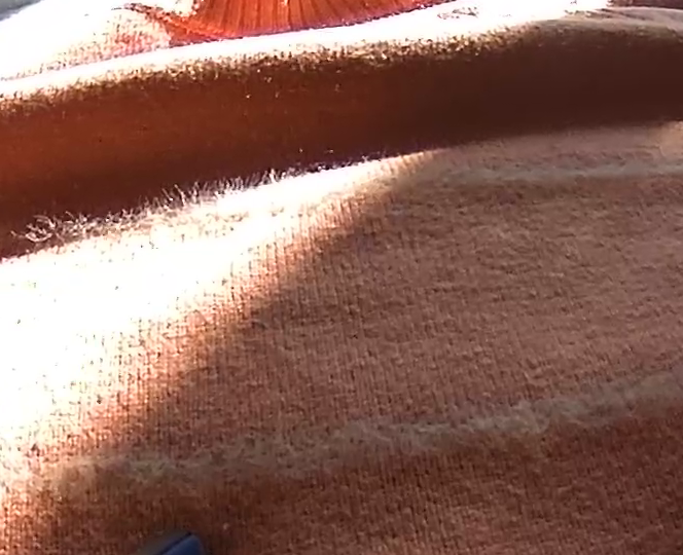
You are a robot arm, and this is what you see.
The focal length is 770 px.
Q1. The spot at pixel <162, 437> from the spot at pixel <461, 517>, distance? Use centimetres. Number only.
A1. 6.5

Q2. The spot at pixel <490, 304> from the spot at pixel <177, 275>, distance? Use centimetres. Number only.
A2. 8.0

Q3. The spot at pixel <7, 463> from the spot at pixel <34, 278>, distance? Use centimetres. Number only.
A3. 6.3

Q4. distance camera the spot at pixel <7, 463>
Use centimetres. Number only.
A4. 15.5

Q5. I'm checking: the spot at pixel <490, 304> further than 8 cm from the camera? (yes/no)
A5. yes

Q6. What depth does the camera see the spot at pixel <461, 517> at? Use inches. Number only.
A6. 5.5

